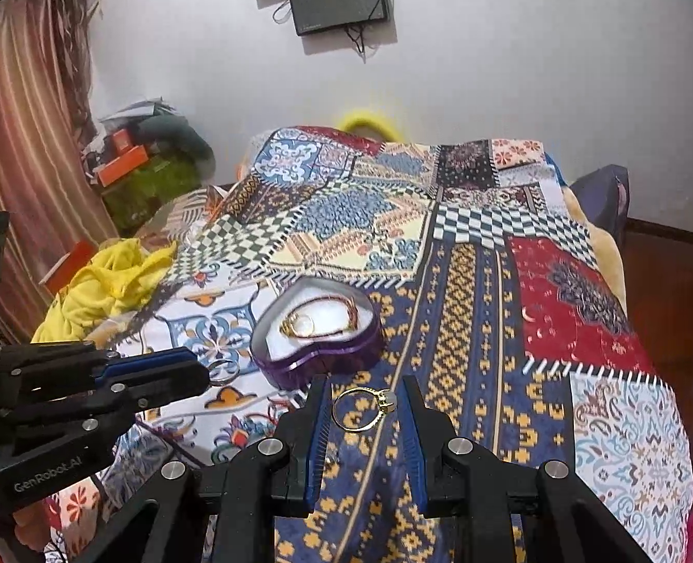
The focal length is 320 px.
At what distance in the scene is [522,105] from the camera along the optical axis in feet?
3.53

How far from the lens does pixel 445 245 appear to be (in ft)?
1.10

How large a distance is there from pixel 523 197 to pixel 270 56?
1346mm

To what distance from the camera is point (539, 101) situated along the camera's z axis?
1031mm

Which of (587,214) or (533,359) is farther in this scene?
(587,214)

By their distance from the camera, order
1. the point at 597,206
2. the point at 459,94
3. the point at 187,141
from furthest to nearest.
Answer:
the point at 187,141, the point at 459,94, the point at 597,206

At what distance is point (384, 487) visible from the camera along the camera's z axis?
0.15 m

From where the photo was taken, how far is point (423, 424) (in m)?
0.09

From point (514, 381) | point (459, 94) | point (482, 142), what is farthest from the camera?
point (459, 94)

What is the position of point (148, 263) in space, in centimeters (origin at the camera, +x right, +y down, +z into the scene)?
(-41.6, -4.6, 58.3)

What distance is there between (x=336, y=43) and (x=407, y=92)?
15.49 inches

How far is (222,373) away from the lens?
247mm

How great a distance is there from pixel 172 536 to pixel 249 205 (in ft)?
2.00

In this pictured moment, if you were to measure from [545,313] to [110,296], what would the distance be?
77.6 cm

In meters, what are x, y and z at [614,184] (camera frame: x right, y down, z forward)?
(1.081, -0.431, 0.924)

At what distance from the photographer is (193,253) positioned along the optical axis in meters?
0.51

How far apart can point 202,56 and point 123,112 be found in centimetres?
52.8

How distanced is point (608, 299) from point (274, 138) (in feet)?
2.37

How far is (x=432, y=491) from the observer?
62mm

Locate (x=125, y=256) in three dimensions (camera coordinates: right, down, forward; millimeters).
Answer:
(-540, -72, 647)

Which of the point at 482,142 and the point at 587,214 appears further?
the point at 587,214

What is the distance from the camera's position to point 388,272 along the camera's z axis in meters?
0.31

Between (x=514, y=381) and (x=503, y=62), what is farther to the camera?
(x=503, y=62)
